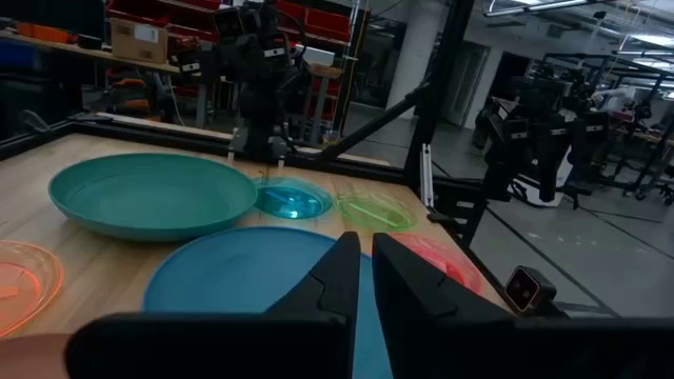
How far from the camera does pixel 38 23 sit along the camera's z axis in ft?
8.684

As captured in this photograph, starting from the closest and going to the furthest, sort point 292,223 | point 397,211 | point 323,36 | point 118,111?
point 292,223, point 397,211, point 118,111, point 323,36

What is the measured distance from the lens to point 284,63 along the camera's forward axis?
561mm

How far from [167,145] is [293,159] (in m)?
0.272

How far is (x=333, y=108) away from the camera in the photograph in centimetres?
348.2

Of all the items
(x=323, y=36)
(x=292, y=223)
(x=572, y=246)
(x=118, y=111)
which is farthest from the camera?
(x=323, y=36)

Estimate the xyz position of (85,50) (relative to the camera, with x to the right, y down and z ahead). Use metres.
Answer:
(-1.914, -1.082, 2.547)

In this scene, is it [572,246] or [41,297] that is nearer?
[41,297]

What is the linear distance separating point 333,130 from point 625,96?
131.71 inches

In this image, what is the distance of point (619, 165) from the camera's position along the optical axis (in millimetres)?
4112

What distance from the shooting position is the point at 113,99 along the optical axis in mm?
2582

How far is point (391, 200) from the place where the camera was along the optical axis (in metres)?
0.723

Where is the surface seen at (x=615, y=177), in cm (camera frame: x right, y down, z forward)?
(357.9, -20.4, 436.8)

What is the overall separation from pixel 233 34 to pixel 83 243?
0.379 metres

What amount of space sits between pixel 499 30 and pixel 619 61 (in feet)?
4.824

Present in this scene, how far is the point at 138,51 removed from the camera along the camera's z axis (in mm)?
2569

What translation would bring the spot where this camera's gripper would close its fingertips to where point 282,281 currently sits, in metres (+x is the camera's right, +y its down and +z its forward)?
(-0.074, 0.081, 0.277)

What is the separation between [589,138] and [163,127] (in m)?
0.891

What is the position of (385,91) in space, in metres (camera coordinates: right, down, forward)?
(0.657, -1.438, 4.800)

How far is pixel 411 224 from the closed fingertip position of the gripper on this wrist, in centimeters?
54.2

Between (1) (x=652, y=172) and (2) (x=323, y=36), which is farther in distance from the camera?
(1) (x=652, y=172)

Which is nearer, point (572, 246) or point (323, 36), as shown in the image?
point (572, 246)

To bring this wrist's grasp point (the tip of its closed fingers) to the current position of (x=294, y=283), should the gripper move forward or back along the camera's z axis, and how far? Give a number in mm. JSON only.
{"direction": "forward", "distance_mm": 278}

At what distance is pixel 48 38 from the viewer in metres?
2.520

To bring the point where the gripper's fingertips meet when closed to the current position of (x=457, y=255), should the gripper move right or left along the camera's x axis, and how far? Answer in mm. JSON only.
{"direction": "right", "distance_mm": 186}

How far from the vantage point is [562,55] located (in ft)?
14.163

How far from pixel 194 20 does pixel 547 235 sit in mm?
3867
